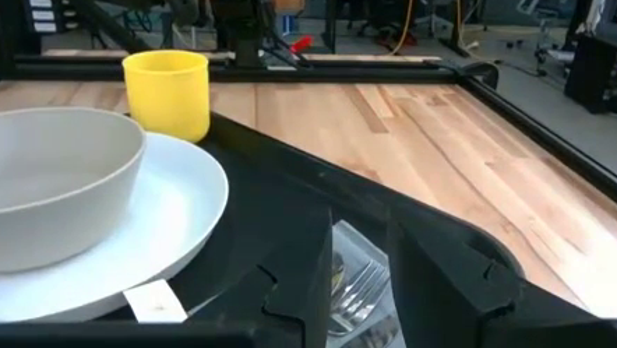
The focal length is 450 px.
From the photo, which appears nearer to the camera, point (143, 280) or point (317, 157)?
point (143, 280)

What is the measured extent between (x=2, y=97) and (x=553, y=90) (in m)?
3.717

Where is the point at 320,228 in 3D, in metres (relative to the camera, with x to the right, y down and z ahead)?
(0.003, 0.011, 0.092)

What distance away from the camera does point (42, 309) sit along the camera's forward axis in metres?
0.290

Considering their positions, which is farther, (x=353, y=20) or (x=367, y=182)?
(x=353, y=20)

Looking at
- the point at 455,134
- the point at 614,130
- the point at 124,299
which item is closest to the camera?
the point at 124,299

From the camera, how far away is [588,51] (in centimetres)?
304.7

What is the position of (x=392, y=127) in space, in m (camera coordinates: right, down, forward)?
(0.112, -0.061, 0.593)

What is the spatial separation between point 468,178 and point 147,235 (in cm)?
32.3

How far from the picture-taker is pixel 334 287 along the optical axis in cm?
31.3

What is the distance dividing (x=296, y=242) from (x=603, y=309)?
0.315 m

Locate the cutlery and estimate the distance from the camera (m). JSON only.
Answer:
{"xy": [356, 288], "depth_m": 0.313}

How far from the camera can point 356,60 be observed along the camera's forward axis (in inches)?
32.34

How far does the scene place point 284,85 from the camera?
2.371 ft

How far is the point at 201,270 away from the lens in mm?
327

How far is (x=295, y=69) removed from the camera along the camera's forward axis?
2.440 ft

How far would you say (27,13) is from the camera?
0.703m

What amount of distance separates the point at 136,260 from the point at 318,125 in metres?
0.317
